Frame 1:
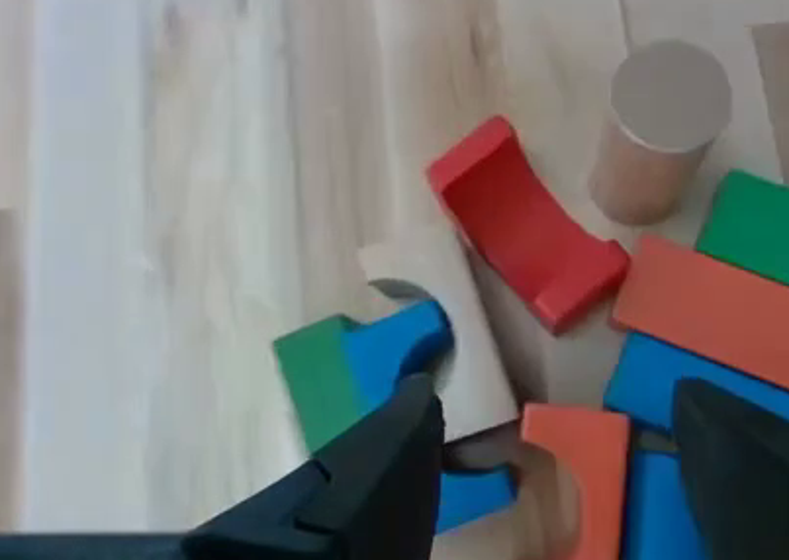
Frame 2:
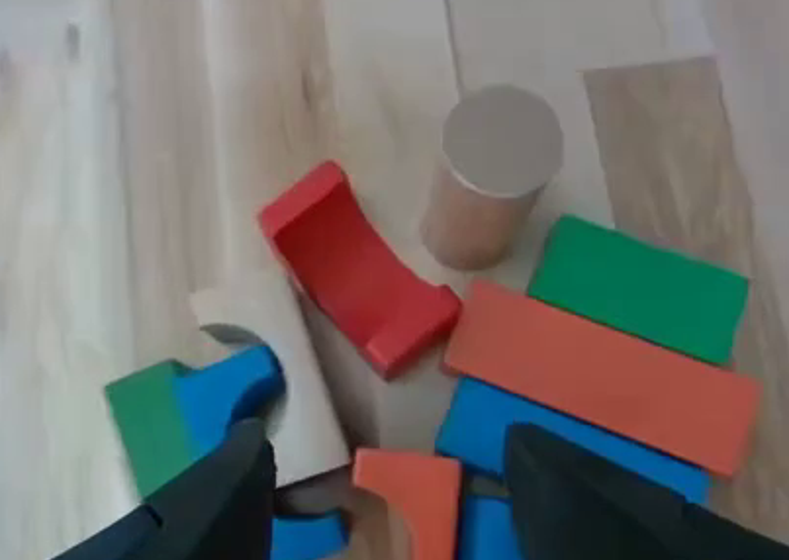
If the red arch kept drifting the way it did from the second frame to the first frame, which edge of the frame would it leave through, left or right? Right.
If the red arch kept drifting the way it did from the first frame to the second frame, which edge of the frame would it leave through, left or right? Left.
